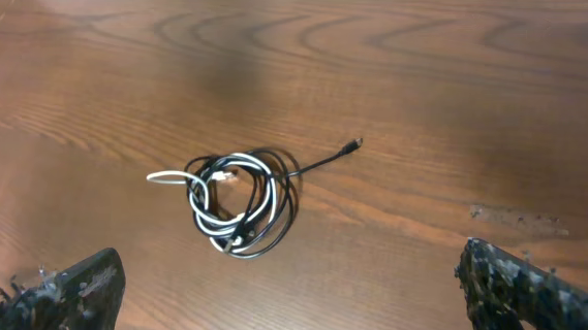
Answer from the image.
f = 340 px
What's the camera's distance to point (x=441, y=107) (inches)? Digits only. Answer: 15.6
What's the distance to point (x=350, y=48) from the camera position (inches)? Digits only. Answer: 18.2
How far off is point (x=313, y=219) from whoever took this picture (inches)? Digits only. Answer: 15.4
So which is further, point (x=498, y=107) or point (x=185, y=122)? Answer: point (x=185, y=122)
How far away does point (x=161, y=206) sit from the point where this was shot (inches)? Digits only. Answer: 18.0
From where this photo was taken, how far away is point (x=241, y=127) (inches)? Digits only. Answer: 18.4
